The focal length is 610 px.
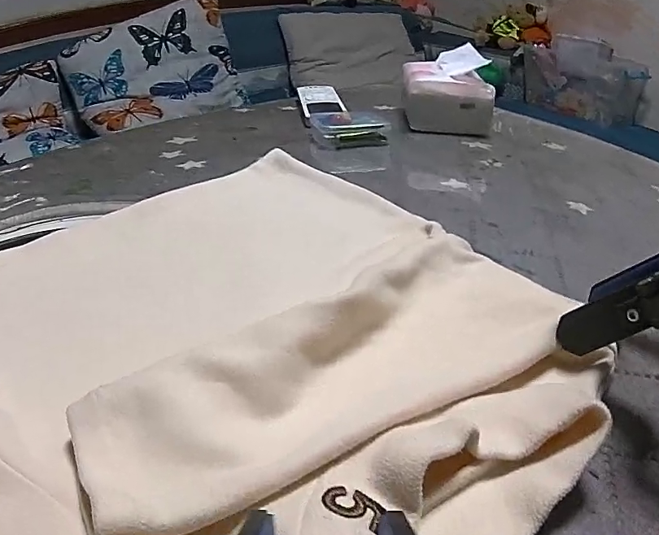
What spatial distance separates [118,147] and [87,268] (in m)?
0.284

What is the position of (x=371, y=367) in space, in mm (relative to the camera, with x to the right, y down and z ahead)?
(16, 39, 233)

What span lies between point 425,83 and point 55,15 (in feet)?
6.804

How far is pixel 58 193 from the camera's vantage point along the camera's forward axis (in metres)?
0.471

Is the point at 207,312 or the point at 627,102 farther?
the point at 627,102

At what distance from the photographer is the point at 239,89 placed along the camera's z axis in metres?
2.154

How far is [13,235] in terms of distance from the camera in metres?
0.404

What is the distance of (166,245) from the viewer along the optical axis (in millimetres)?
357

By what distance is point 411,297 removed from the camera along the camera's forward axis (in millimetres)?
275

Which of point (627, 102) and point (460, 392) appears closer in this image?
point (460, 392)

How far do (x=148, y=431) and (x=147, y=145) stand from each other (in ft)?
1.462

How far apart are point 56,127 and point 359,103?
1.424m

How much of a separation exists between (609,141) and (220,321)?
188.1cm

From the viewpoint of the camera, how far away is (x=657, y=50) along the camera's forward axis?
1.958 metres

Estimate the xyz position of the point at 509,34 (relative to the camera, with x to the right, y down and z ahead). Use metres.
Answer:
(0.745, -1.011, 2.357)

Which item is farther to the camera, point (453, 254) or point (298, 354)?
point (453, 254)

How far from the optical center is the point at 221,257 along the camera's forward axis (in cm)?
34.1

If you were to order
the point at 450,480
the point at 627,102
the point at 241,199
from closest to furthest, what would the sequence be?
the point at 450,480, the point at 241,199, the point at 627,102

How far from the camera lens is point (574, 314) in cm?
22.8

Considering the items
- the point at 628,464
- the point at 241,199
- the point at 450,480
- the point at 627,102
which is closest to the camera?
the point at 450,480

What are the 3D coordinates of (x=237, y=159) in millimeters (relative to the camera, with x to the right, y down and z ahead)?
(-80, -96, 521)

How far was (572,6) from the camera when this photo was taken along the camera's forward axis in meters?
2.197

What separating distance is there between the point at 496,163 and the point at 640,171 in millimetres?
159
